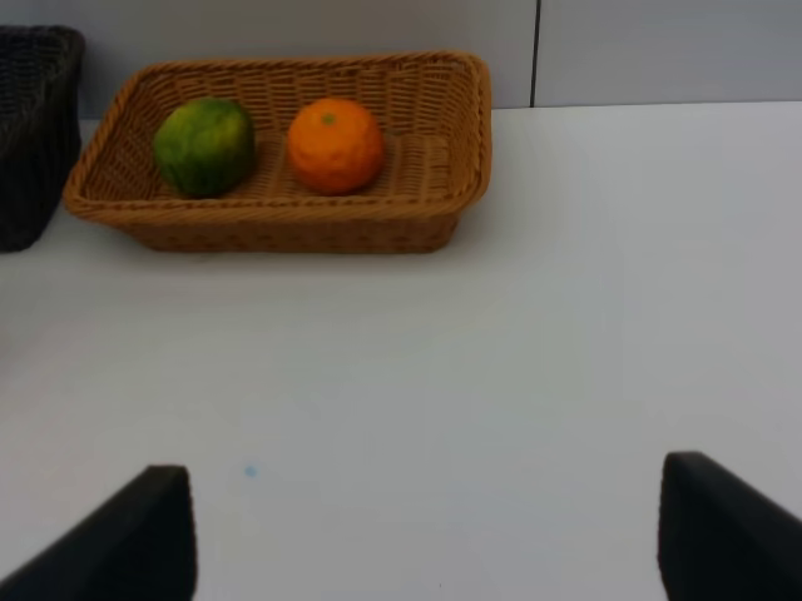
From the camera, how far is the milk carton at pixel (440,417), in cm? I don't see a milk carton.
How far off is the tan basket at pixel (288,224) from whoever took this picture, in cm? roughly 51.4 centimetres
